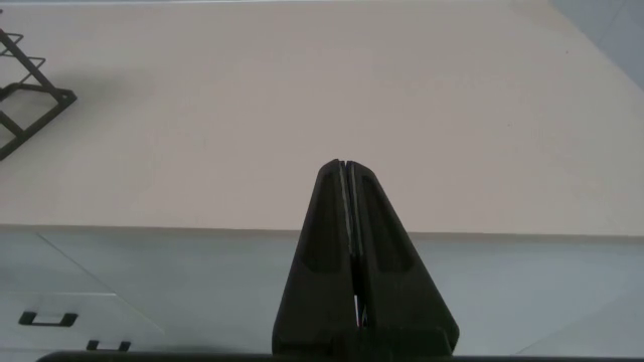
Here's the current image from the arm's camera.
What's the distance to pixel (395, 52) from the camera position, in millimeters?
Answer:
590mm.
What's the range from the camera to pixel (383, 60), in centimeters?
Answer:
57.2cm.
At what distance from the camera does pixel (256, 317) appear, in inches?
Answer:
23.4in.
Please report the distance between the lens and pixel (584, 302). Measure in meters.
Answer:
0.461m.
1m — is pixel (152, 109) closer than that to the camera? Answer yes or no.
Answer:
Yes.
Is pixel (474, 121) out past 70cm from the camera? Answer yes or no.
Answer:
No.
